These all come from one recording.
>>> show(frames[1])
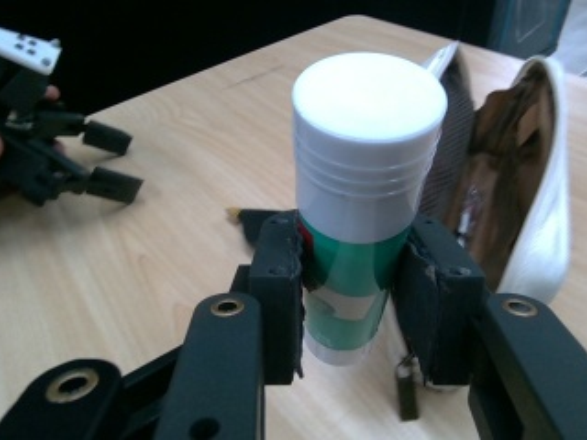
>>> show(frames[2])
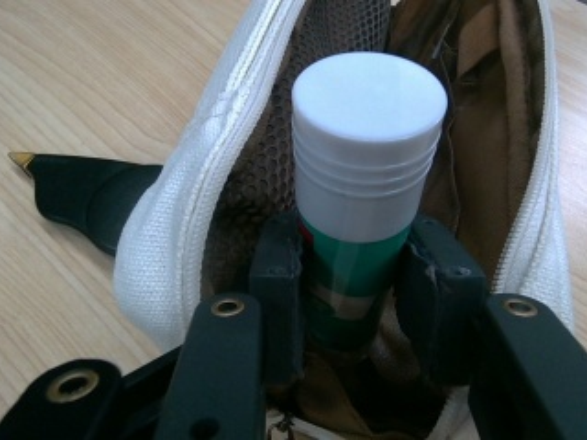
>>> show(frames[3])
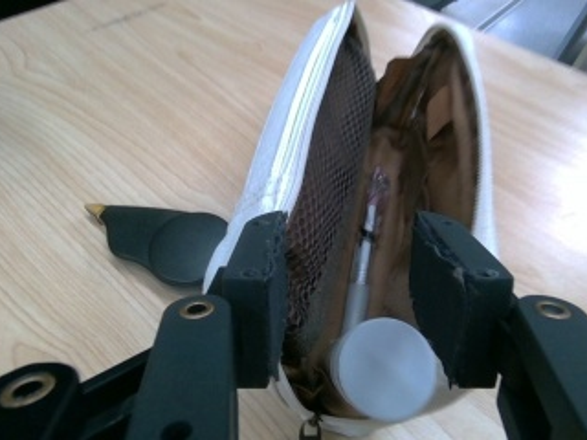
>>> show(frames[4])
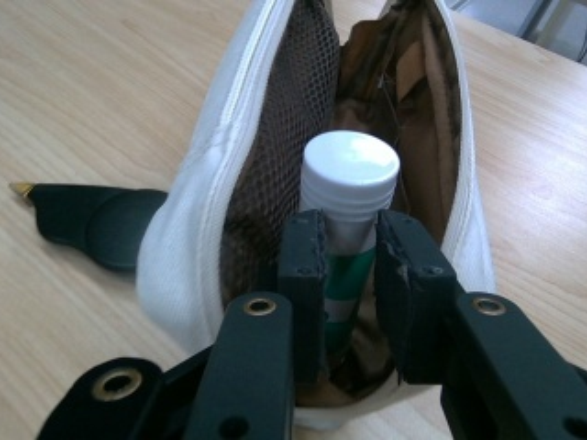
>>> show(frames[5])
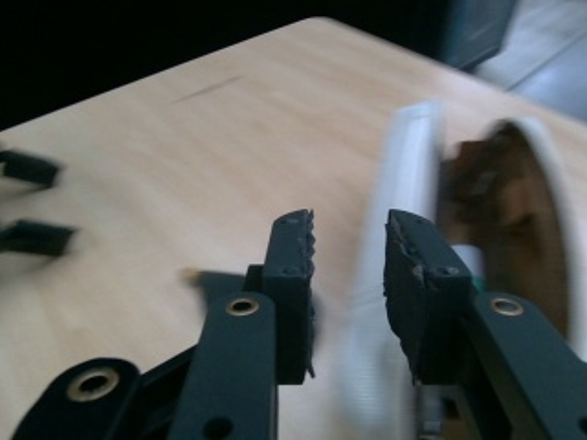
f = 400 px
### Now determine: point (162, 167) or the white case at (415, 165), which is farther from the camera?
point (162, 167)

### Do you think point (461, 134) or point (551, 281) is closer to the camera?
point (551, 281)

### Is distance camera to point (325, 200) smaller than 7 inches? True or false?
false

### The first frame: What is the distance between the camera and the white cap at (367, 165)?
around 2.5 inches

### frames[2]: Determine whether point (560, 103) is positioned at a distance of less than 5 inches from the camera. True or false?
false

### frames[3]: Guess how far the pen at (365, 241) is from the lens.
around 9.1 inches

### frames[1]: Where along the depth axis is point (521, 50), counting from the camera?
around 60.7 inches

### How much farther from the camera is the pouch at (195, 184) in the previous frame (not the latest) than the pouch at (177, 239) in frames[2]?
0.9 inches

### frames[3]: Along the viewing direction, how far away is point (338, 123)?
around 7.5 inches

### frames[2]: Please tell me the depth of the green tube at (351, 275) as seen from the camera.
around 3.4 inches

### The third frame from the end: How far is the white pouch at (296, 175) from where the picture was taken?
around 4.5 inches

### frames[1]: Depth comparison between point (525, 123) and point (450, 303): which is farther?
point (525, 123)

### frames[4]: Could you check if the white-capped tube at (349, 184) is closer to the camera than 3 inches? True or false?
false

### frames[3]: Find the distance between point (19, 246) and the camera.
around 9.6 inches

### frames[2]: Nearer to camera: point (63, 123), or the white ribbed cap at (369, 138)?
the white ribbed cap at (369, 138)

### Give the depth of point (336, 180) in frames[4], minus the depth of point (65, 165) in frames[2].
-3.9 inches

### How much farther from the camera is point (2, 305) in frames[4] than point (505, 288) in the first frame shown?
1.8 inches

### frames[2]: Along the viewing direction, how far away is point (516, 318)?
around 2.5 inches

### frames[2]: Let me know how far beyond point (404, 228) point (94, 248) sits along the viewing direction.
around 4.1 inches

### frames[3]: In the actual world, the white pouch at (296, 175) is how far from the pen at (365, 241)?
around 4.9 inches

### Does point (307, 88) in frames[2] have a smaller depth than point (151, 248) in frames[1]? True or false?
true

